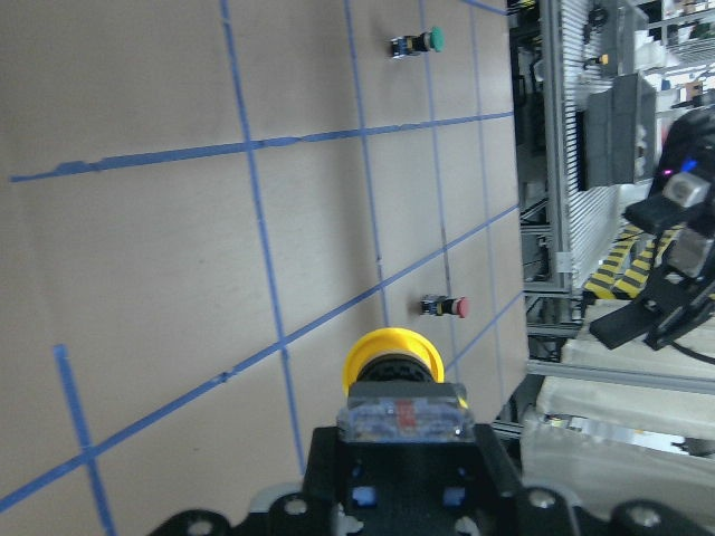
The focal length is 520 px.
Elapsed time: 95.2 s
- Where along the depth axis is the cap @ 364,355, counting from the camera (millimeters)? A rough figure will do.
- 187 mm, roughly.
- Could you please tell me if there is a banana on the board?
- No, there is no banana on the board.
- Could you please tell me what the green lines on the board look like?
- The lines are blue, not green.
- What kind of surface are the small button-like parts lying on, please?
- They are lying on a flat, light brown board marked with lines.
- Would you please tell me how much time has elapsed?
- The elapsed time is 95.2 s.
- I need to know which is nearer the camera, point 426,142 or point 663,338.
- Going with point 663,338.
